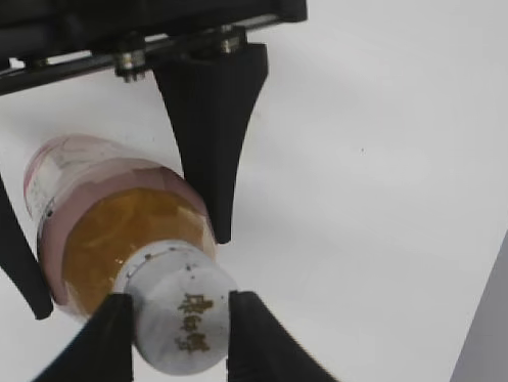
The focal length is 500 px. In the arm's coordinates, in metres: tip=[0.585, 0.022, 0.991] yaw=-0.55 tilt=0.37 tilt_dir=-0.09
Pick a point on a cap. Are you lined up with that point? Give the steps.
Cap: at (181, 315)
Spot straight below the gripper: (185, 332)
Gap right in the image ≈ -0.002 m
Gap up in the image ≈ 0.005 m
Image right, in the arm's axes = (cos(yaw), sin(yaw)) = (cos(-0.55), sin(-0.55)) = (0.853, -0.523)
Image up, in the arm's axes = (-sin(yaw), cos(yaw)) = (0.523, 0.853)
Move = gap right × image right + gap up × image up = -0.002 × (0.853, -0.523) + 0.005 × (0.523, 0.853) = (0.001, 0.005) m
Goal = tip + move = (0.585, 0.022) + (0.001, 0.005) = (0.586, 0.027) m
Distance to move = √(0.001² + 0.005²) = 0.005 m
Lined up (within 0.02 m)? 0.005 < 0.02, so yes
